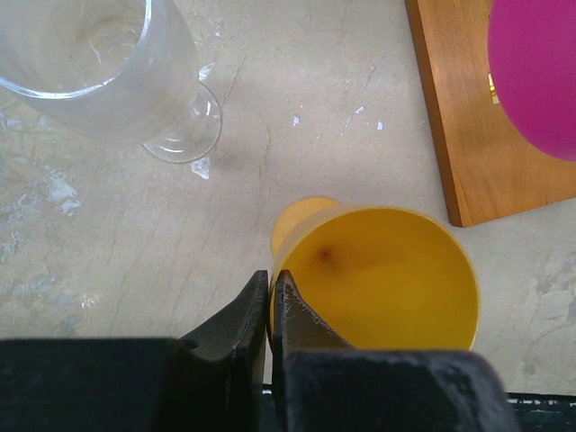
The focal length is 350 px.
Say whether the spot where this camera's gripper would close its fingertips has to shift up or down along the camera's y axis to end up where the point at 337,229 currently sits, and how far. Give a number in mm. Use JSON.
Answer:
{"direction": "up", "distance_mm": 19}

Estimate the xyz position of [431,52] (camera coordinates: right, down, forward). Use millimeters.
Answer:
(109, -131, 273)

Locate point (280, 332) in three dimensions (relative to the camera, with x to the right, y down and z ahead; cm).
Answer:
(-0.3, 2.7, 8.3)

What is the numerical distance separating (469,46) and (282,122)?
161 millimetres

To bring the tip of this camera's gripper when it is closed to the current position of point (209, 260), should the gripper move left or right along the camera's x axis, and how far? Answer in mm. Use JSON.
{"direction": "left", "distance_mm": 60}

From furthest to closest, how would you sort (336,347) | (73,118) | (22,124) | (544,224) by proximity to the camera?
(544,224)
(22,124)
(73,118)
(336,347)

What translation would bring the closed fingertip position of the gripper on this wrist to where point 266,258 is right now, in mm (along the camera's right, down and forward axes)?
(-13, 8, 142)

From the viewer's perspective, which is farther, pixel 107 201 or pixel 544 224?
pixel 544 224

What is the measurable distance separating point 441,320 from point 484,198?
18.2cm

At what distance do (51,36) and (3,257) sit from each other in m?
0.172

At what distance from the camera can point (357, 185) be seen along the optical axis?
0.294 m

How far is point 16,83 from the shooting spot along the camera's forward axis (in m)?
0.105

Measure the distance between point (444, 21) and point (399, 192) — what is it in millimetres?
138

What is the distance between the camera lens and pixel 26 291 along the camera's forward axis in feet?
0.887

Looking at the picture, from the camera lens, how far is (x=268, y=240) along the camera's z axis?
0.949 ft

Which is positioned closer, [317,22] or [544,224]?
[317,22]

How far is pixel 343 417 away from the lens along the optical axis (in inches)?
1.19

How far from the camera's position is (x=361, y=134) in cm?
29.1

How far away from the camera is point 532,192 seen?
0.293 metres

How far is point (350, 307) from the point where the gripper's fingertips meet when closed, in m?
0.062

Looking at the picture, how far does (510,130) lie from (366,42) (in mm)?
139

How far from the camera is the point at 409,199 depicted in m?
0.301

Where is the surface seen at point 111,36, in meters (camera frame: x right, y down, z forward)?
(-0.138, -0.139, 0.263)

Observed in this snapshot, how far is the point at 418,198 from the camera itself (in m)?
0.302

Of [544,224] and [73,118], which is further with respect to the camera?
[544,224]

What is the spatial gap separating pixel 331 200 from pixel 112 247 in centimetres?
18.0

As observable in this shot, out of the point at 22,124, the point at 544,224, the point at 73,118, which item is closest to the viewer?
the point at 73,118
